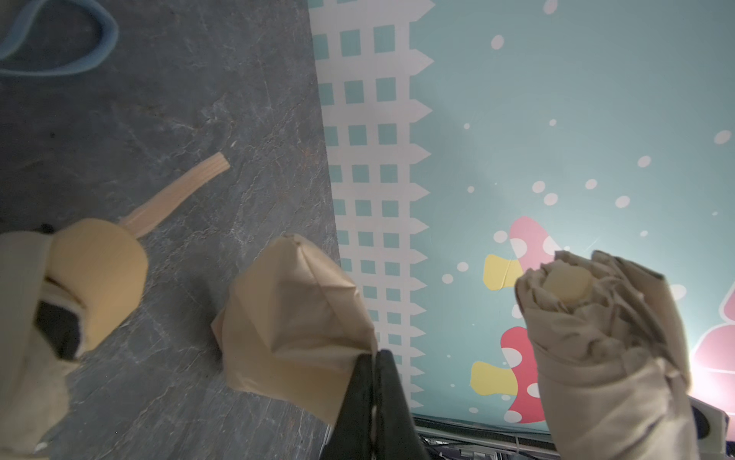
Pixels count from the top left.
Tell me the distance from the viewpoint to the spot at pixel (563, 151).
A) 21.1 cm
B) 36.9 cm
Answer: B)
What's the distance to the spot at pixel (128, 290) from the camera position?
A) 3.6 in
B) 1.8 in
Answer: A)
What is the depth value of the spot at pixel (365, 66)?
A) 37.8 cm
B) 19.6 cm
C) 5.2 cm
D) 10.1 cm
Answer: A)
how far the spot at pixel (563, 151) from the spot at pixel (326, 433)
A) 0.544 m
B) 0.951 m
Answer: A)
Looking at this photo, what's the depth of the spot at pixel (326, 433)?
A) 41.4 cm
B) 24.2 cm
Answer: A)
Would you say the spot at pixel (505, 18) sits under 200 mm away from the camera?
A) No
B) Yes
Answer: A)
